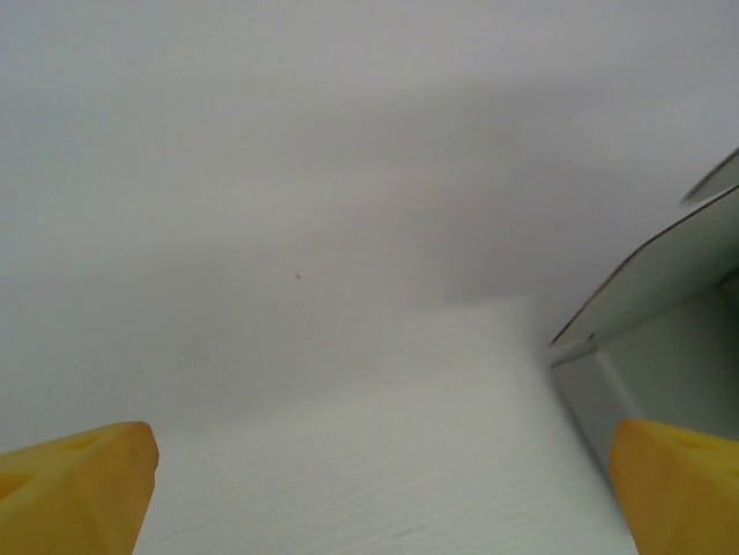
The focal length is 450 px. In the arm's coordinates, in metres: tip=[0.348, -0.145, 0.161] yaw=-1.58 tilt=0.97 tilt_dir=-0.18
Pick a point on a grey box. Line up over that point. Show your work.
Grey box: pixel (670, 313)
Going straight down, the gripper lands at: (300, 488)
Gap right in the image ≈ 0.237 m
Gap up in the image ≈ 0.110 m
Image right, in the arm's axes = (cos(yaw), sin(yaw)) = (cos(-1.58), sin(-1.58)) = (-0.009, -1.000)
Image up, in the arm's axes = (-sin(yaw), cos(yaw)) = (1.000, -0.009)
Move = gap right × image right + gap up × image up = 0.237 × (-0.009, -1.000) + 0.110 × (1.000, -0.009) = (0.108, -0.238) m
New position = tip + move = (0.348, -0.145) + (0.108, -0.238) = (0.456, -0.383) m
Length of the move = √(0.108² + (-0.238)²) = 0.261 m
Lined up to begin with (within 0.02 m)? 0.261 ≥ 0.02, so no
